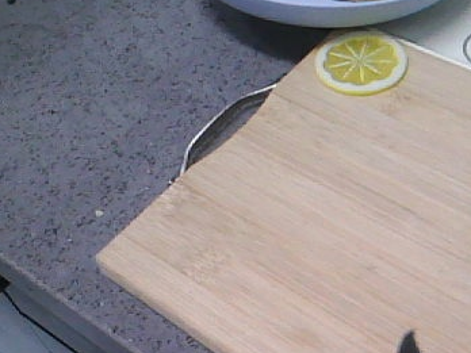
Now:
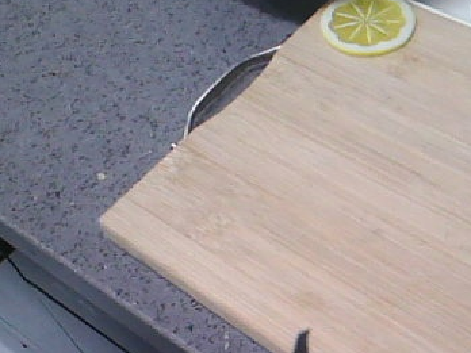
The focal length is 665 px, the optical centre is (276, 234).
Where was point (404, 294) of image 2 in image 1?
[398, 331]
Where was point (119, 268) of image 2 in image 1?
[116, 305]
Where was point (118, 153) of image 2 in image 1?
[115, 190]
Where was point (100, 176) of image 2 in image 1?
[98, 213]
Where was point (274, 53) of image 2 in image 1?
[269, 92]
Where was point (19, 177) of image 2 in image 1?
[17, 214]
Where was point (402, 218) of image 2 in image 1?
[396, 255]
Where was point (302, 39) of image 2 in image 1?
[297, 78]
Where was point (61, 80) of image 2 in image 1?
[60, 118]
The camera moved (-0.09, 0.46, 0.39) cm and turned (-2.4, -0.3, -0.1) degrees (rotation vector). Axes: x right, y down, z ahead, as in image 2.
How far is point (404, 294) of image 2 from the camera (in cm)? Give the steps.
In image 1: (398, 331)
Lens distortion: small
With the camera's turn undone = (398, 331) rotated by (2.4, 0.3, 0.1) degrees = (401, 303)
Disparity in y = 303 - 294 = 9 px, too small to triangulate
Depth by eye ≈ 31.6 cm
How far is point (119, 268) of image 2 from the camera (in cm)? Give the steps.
In image 1: (116, 305)
Lens distortion: small
With the camera's turn undone = (116, 305) rotated by (2.4, 0.3, 0.1) degrees = (120, 277)
Disparity in y = 277 - 268 = 9 px, too small to triangulate
Depth by eye ≈ 34.6 cm
